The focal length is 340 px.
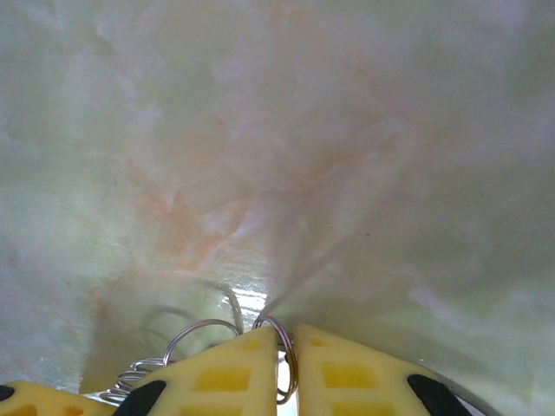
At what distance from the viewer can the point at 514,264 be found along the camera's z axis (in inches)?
2.95

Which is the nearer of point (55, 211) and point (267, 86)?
point (267, 86)

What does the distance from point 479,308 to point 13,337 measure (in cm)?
17.4

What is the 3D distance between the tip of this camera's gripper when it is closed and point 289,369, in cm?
1.3

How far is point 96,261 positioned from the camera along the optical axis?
0.371 feet

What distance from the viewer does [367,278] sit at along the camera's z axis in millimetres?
86

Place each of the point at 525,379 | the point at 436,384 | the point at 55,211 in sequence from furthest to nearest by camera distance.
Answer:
1. the point at 55,211
2. the point at 525,379
3. the point at 436,384

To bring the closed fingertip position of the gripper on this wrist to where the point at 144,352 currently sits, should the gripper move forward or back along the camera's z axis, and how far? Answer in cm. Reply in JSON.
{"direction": "forward", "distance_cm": 2.7}

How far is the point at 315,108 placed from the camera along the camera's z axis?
7.8 cm

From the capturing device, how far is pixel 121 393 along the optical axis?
0.130 m

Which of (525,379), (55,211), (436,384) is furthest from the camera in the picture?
(55,211)

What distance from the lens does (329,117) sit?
7.7 centimetres

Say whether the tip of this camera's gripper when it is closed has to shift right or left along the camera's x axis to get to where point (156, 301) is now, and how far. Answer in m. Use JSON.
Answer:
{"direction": "left", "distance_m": 0.042}

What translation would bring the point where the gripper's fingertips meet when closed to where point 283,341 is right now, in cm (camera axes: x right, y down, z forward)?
(-0.1, 0.1, 0.3)

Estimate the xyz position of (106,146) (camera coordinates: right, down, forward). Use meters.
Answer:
(-0.051, -0.018, 0.098)

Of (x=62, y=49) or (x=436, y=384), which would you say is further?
(x=62, y=49)

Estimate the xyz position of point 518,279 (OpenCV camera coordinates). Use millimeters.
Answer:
(54, 16, 76)

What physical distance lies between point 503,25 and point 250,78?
52mm

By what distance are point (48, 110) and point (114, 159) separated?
1.02 inches

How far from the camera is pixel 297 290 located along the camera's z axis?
0.306 feet

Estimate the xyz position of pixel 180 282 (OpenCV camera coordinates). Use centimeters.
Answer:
(-3.1, 2.3, 10.5)

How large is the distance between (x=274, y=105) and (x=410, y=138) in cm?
3.2

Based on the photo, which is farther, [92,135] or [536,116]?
[92,135]

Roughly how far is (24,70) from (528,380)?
160 mm

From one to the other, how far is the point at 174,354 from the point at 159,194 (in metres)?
0.057

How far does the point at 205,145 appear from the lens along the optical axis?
3.49 inches

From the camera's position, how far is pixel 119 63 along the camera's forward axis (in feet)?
0.291
